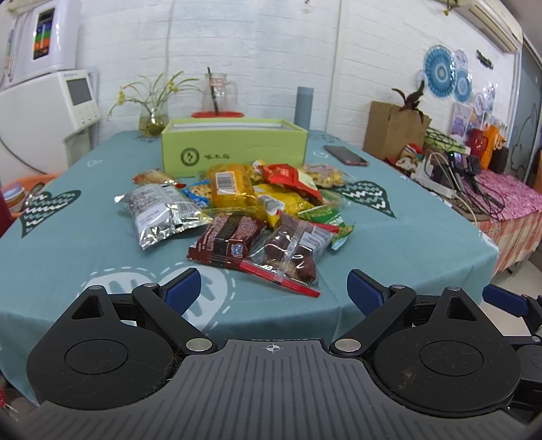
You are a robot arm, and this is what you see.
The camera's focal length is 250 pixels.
Nearer to camera: the point at (461, 328), or the point at (305, 145)?
the point at (461, 328)

How much depth separates the point at (244, 389) from the point at (129, 104)? A rough figure will do.
738mm

what is distance of the point at (212, 145) to the camera
A rough figure will do.
457mm

For the log: distance between the point at (129, 104) and the point at (197, 57)? A rough figure will do.
313mm

Taking depth into account, what's the distance between the point at (305, 145) and the point at (244, 389)? A rough figure will do.
498mm

Please tell me the depth of the point at (197, 57) as seen from the camera. A rough figure will do.
789mm

